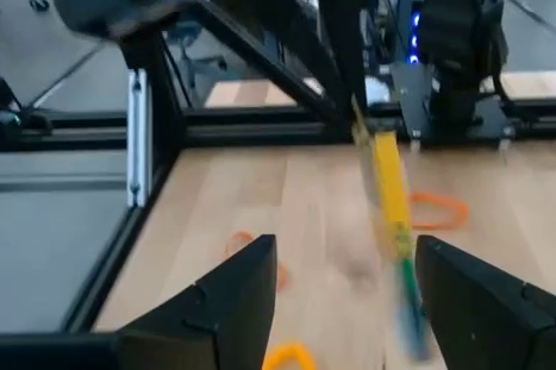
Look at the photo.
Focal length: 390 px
Input: How far left or right of the fingertips is the box at <388, 200>? Use inches. Answer in JSON. Use signs: + is right.
Output: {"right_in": 0.8}
Input: What's the remaining forward stroke to the box at <388, 200>? Use inches. Answer in JSON.
Output: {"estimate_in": 2.1}
